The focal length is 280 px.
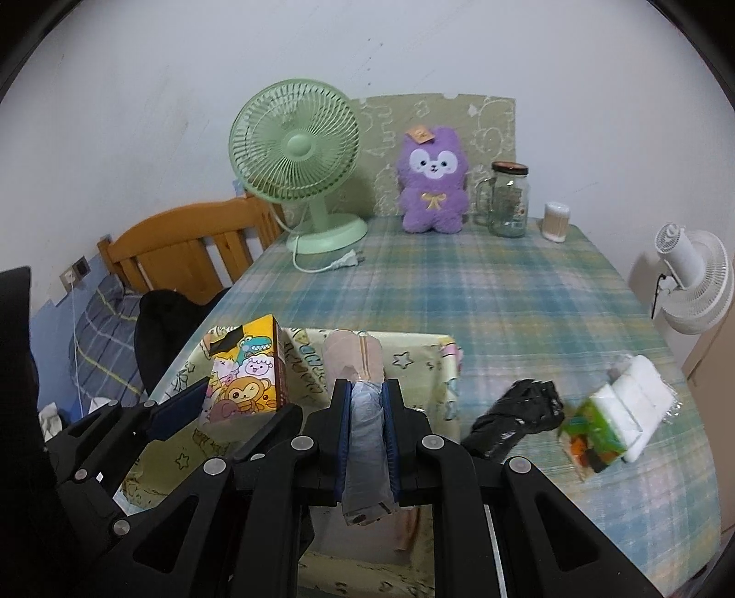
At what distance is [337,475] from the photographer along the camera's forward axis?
70 mm

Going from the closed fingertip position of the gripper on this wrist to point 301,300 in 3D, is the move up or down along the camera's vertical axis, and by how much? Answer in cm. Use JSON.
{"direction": "up", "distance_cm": 6.0}

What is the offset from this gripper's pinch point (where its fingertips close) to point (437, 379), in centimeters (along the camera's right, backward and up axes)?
(4.4, -4.2, -0.3)

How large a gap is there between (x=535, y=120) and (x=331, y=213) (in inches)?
20.76

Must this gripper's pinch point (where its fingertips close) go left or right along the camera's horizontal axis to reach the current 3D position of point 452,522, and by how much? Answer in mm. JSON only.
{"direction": "right", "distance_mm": 18}

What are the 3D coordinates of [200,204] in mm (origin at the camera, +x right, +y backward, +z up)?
(-456, -644, 311)

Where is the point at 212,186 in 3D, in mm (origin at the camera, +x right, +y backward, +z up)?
(-410, -623, 350)

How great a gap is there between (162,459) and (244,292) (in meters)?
0.344

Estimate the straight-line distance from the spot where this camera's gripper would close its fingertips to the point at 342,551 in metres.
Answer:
0.132

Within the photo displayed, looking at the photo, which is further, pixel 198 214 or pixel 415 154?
pixel 198 214

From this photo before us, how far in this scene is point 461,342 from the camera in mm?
299

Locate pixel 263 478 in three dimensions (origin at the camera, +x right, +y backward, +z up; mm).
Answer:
(-26, -61, -42)

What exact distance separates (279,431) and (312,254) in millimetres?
440

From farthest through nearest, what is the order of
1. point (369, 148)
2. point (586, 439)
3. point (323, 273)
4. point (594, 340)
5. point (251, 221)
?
1. point (251, 221)
2. point (369, 148)
3. point (323, 273)
4. point (594, 340)
5. point (586, 439)

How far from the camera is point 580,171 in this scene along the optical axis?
43.8cm

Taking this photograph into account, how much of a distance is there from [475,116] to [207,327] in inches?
24.91

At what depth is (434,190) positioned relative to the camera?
1.552ft

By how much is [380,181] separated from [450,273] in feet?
0.995

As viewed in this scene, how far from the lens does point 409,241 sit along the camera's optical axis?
1.665ft

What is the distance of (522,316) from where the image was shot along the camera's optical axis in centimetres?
31.5

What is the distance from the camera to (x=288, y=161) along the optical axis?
37.1cm

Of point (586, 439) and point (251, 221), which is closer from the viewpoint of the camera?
point (586, 439)

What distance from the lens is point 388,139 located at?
0.511 metres

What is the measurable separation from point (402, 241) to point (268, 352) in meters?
0.411

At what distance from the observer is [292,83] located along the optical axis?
0.303m

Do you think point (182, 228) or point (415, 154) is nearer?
point (415, 154)

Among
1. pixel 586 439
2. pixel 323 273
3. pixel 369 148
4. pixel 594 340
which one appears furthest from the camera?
pixel 369 148
